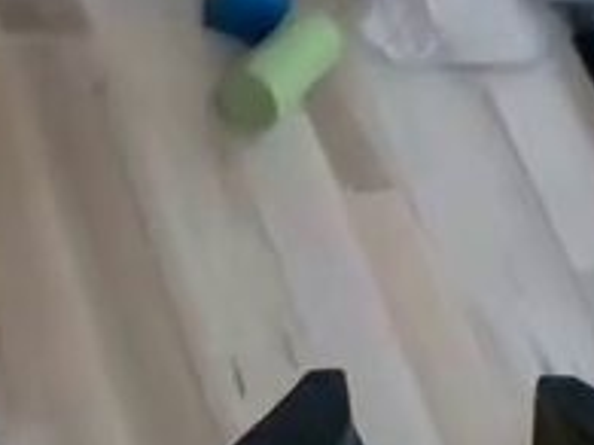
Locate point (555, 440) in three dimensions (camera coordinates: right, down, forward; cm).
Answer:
(2.5, 2.1, 9.4)

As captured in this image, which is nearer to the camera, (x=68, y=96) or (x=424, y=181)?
(x=68, y=96)

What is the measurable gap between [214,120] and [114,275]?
93mm

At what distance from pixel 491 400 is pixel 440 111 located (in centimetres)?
15.7

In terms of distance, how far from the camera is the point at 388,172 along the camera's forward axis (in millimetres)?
467

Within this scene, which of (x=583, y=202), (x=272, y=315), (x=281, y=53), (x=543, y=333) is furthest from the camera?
(x=583, y=202)

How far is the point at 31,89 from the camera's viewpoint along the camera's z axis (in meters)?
0.386

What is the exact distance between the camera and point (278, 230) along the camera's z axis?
16.36 inches

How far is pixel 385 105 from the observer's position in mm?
489

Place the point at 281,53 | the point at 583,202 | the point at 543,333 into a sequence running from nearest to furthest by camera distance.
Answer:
the point at 281,53, the point at 543,333, the point at 583,202

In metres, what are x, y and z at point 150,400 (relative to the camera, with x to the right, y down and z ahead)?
(-0.050, 0.062, 0.349)

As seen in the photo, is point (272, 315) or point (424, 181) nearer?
point (272, 315)

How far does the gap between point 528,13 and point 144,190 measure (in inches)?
12.07

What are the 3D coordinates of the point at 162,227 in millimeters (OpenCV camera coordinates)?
(-51, 2, 387)

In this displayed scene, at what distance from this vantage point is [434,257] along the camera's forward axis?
0.456 m

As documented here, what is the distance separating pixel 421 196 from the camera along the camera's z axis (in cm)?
47.0

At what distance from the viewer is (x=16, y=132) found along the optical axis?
0.374 meters

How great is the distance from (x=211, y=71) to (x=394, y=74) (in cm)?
10.8

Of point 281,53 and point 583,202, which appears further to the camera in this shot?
point 583,202

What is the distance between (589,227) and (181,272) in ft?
0.821

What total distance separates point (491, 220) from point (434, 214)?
37 mm

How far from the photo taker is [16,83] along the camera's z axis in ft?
1.260

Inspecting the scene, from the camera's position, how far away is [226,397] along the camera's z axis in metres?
0.365
